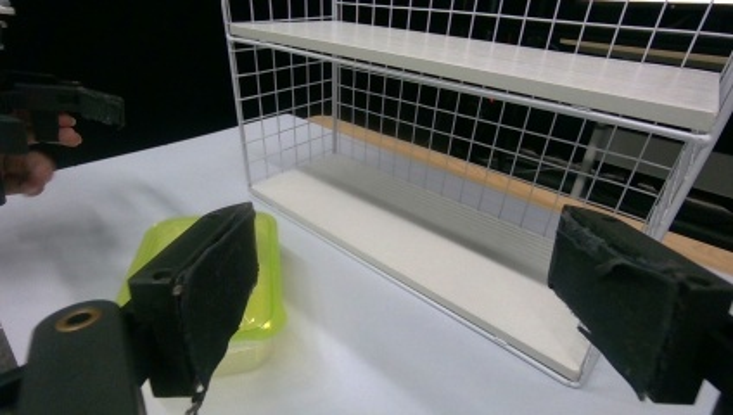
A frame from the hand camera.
**Question:** Which is closer to the camera if you compare the surface at [312, 201] and the surface at [510, 379]?
**Answer:** The surface at [510, 379]

**Question:** Tell me the distance from the camera to the surface at [116, 49].
**Answer:** 72.1 cm

**Question:** In terms of depth, which comes first from the camera: the surface at [707, 118] or the surface at [412, 249]?
**Answer:** The surface at [707, 118]

**Question:** The surface at [161, 365] — depth?
**Answer:** 6.6 cm

